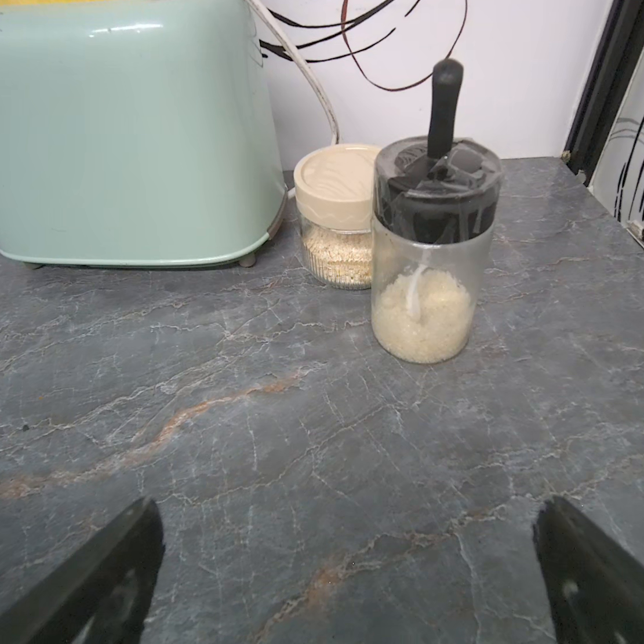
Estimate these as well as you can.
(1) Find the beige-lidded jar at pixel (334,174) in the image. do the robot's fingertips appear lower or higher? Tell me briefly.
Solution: In the image, the robot's fingertips appear lower than the beige-lidded jar at pixel (334,174).
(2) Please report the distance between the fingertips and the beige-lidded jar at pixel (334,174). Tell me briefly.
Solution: About 8.2 in straight-line.
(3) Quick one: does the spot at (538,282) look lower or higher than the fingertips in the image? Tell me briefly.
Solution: In the image, the spot at (538,282) appears higher than the fingertips.
